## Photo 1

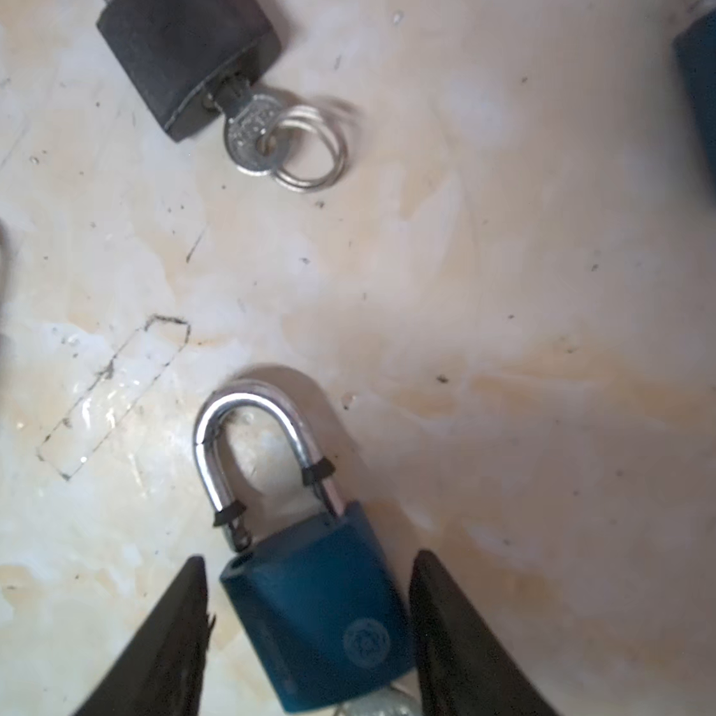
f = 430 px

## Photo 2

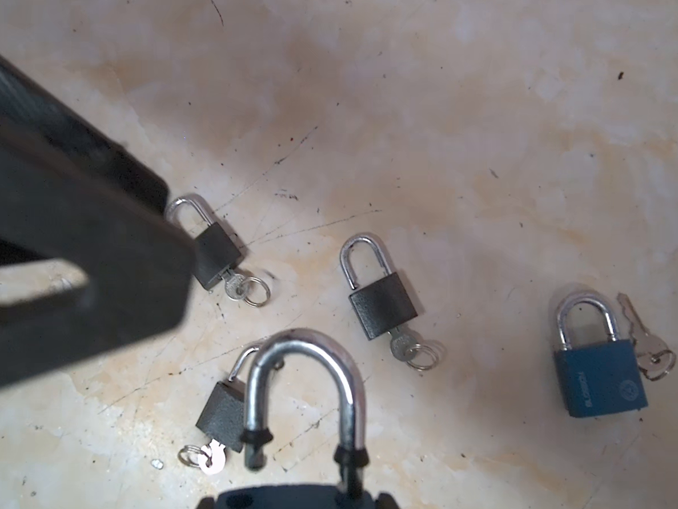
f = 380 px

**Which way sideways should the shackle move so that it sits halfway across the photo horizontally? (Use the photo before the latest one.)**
Right

